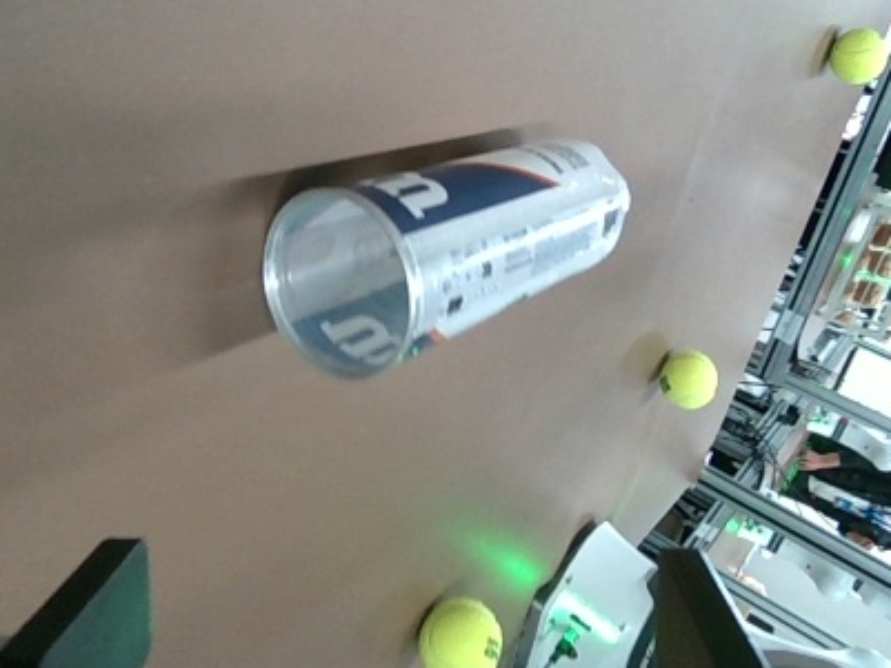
- Before the grasp: does the can fit within a 5 inches grip aperture? Reply YES or NO.
- YES
- I want to know how far the can is from the camera. I need it in inches. Roughly is fine.
- Approximately 13 inches
